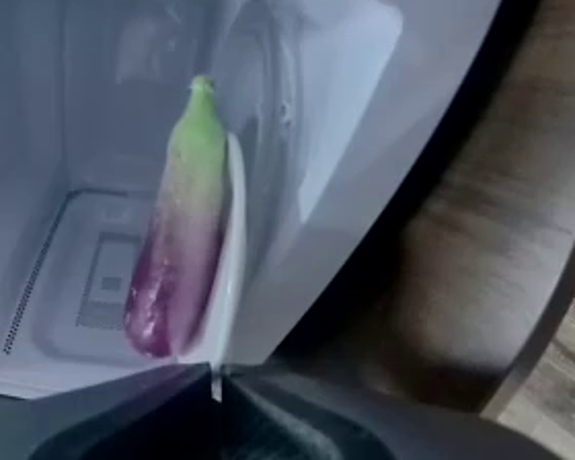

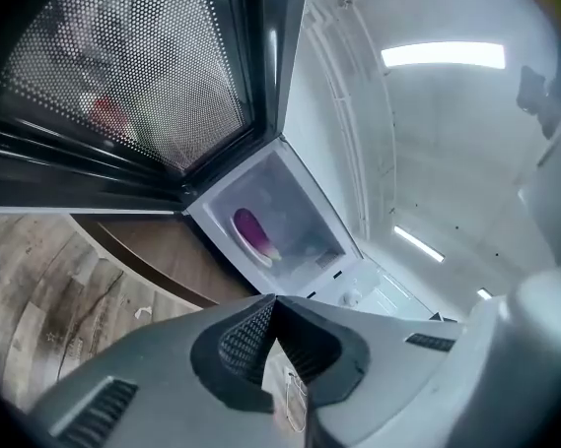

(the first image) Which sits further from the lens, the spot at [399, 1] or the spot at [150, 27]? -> the spot at [150, 27]
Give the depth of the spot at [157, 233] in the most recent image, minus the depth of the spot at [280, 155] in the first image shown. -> 1.5 in
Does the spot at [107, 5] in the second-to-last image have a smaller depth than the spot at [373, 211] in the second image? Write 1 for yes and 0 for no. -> 1
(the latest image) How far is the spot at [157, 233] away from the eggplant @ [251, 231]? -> 7.1 in
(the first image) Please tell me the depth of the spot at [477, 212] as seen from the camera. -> 4.2 in
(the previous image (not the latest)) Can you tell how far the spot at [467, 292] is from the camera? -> 4.2 in
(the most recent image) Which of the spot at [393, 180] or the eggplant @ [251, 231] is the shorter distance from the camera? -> the eggplant @ [251, 231]
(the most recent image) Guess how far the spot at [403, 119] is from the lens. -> 62.4 in
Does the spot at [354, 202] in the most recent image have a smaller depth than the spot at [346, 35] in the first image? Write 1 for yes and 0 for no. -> 0
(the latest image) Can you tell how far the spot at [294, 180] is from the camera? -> 11.7 in
